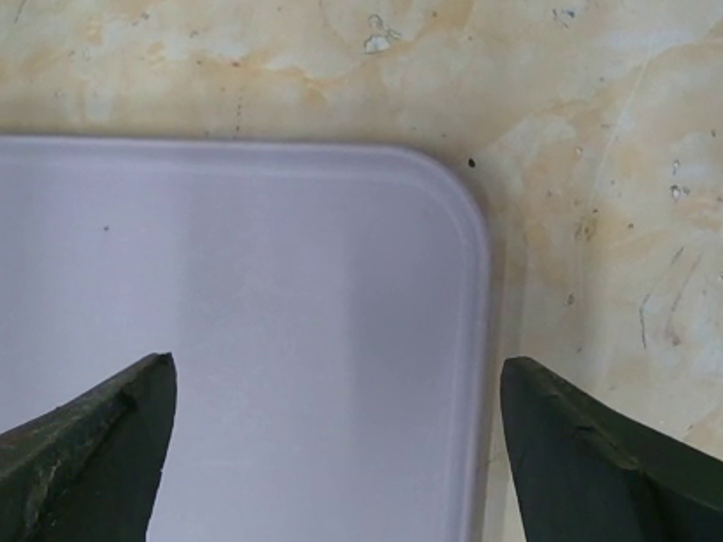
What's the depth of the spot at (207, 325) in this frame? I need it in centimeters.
I'd say 24.1 centimeters.

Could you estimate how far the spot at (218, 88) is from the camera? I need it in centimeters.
Roughly 23.9 centimeters from the viewpoint.

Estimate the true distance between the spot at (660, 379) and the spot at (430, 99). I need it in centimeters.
Roughly 10.8 centimeters in a straight line.

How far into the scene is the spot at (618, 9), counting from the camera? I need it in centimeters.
It's 19.7 centimeters away.

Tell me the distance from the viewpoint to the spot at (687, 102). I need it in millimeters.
About 192 millimeters.

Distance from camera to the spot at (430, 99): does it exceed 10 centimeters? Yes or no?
Yes.

